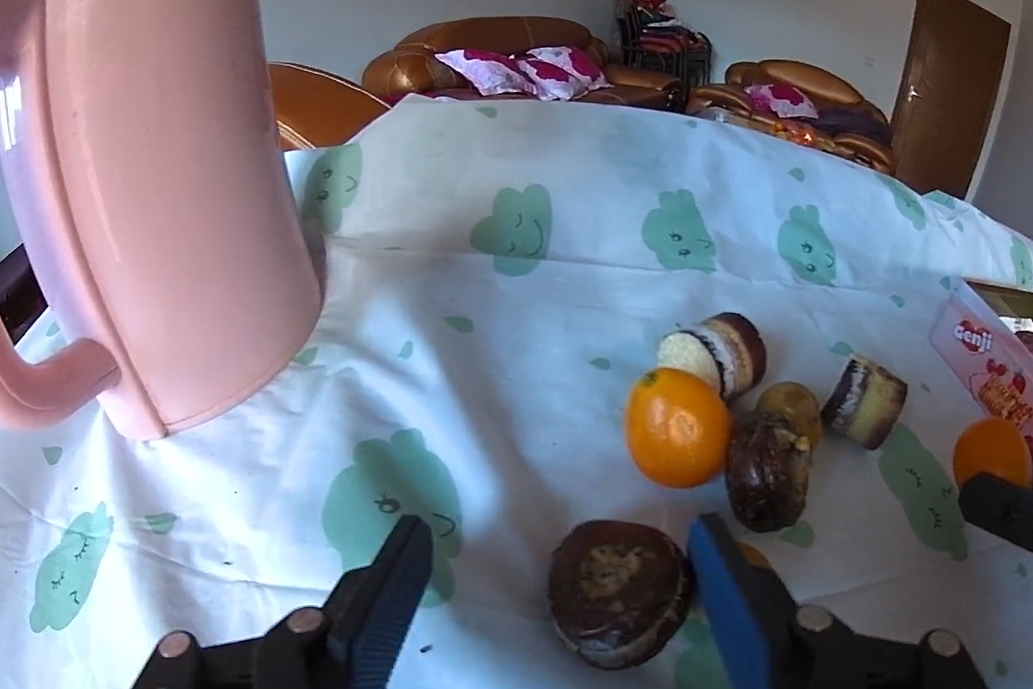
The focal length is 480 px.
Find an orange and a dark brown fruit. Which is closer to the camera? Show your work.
Orange: at (676, 415), depth ≈ 13.9 cm
Dark brown fruit: at (619, 579), depth ≈ 10.0 cm
Depths: 10.0 < 13.9
Answer: dark brown fruit
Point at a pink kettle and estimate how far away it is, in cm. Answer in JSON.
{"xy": [156, 234], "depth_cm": 11.7}
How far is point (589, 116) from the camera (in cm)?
27.4
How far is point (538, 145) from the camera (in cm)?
25.7
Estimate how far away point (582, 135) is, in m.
0.27
